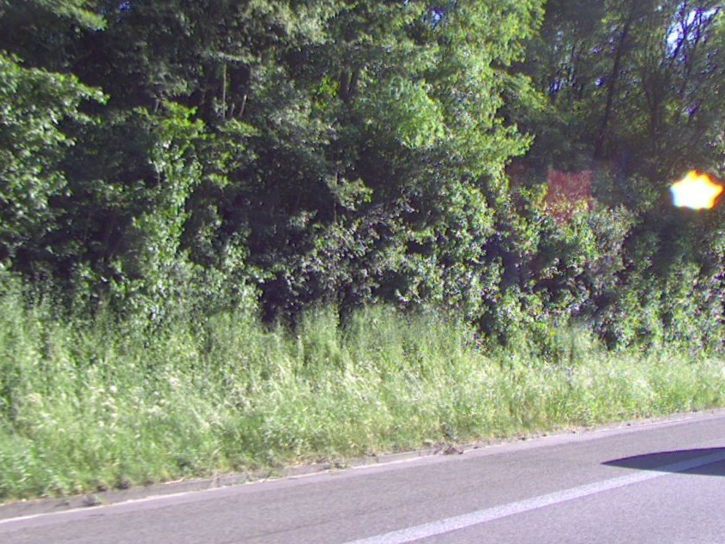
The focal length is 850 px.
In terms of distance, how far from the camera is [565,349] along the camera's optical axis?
2438 cm

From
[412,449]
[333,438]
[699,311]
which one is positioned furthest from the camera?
[699,311]

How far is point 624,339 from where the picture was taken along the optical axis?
2739 centimetres

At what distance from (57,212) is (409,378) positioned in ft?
20.9

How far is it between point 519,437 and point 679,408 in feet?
25.6

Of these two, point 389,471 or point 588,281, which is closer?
point 389,471

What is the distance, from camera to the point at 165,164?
13949 mm

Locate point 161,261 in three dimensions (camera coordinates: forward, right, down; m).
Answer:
(14.32, -3.43, -0.19)

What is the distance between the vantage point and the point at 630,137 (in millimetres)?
36841

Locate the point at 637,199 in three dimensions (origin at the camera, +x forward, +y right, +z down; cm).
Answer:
(2980, 864, -216)

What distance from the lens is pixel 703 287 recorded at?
35134 millimetres

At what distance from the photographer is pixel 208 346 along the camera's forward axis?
14886mm

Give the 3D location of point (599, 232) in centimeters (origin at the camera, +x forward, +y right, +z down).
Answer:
(2750, 695, -109)

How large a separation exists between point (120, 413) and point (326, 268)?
7834 mm

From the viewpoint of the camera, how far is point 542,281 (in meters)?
25.5

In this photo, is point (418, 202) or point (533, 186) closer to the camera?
point (418, 202)

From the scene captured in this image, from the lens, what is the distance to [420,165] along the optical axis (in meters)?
19.3

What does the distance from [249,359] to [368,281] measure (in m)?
4.93

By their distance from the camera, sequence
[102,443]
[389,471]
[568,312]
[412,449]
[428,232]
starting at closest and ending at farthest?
[102,443], [389,471], [412,449], [428,232], [568,312]

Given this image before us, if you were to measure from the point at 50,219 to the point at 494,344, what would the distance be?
461 inches

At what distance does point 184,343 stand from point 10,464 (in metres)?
5.66

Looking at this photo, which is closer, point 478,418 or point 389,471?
point 389,471

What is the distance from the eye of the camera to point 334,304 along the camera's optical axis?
806 inches
